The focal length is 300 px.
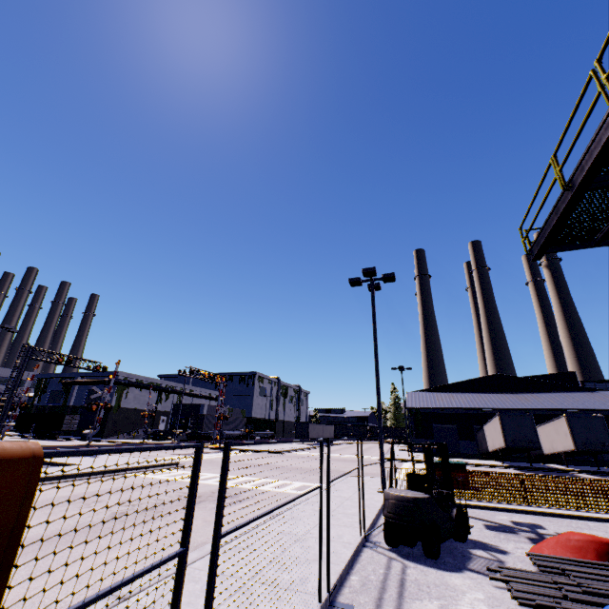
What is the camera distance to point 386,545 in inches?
278

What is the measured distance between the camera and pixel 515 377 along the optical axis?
41.1 meters

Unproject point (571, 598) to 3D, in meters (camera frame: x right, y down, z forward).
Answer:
(3.95, 4.35, 4.51)

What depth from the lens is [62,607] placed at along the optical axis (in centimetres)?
446

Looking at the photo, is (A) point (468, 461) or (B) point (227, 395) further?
(B) point (227, 395)

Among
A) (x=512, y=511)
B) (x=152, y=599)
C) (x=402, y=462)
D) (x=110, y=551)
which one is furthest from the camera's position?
(x=402, y=462)

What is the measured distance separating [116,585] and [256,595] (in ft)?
13.1

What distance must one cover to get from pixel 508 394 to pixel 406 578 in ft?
141

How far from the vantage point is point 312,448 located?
149ft

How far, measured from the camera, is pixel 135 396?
184ft

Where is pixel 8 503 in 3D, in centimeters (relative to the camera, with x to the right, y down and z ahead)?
(-108, 73, 111)

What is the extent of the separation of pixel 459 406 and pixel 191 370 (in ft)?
106

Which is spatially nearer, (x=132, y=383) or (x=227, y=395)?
(x=132, y=383)

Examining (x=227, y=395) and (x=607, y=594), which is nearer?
(x=607, y=594)

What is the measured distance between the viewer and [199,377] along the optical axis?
3700cm

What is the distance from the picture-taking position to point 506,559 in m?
6.54

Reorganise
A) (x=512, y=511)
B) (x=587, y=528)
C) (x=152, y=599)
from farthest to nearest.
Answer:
1. (x=512, y=511)
2. (x=587, y=528)
3. (x=152, y=599)

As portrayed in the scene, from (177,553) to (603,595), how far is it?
6.40 m

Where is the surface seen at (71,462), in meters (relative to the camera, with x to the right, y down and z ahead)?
(-13.84, 9.42, 18.11)

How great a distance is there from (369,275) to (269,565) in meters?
12.7

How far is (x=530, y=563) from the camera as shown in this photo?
633cm

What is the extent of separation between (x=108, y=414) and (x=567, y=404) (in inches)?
2535

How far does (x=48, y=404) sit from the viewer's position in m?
56.0
